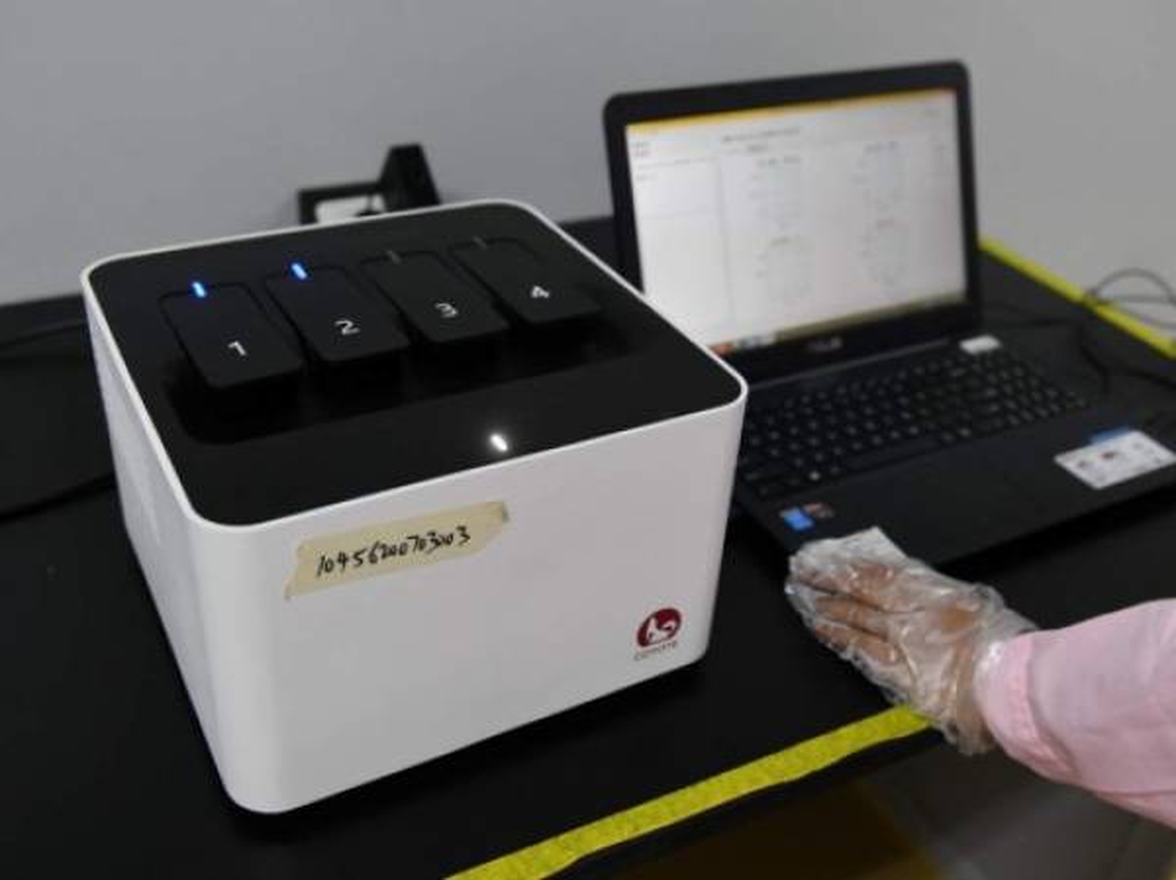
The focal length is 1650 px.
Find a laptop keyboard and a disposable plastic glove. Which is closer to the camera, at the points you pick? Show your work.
Laptop keyboard: at (888, 416), depth ≈ 130.9 cm
Disposable plastic glove: at (906, 628), depth ≈ 111.0 cm
Comparison: 111.0 < 130.9
Closer: disposable plastic glove
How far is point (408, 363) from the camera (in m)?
1.003
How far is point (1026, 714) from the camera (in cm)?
106.9
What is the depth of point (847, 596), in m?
1.134
